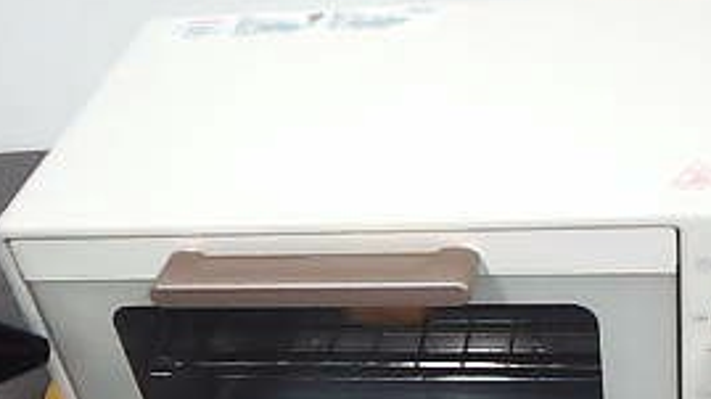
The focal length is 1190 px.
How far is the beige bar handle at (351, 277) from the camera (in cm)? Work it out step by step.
Physical span: about 13.4 cm
Endpoints: (156, 282), (474, 275)
Span in the image = sqrt((474 - 156)^2 + (282 - 275)^2) = 318 px
Depth = focal length * physical span / span in the image = 1190 * 13.4 / 318 = 50.1 cm
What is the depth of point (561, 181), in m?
0.490
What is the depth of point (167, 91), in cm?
60.3
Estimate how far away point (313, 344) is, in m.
0.541
